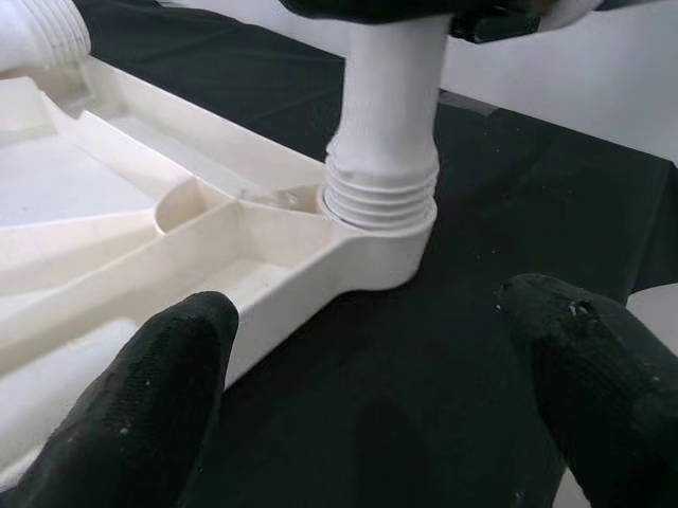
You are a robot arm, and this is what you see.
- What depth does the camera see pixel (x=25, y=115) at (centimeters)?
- About 27.4 centimeters
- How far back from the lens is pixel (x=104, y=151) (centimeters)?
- About 25.6 centimeters
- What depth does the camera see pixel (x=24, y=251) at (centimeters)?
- About 18.0 centimeters
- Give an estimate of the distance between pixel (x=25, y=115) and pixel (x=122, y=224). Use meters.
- About 0.153 meters
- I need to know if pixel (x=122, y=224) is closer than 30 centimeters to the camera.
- Yes
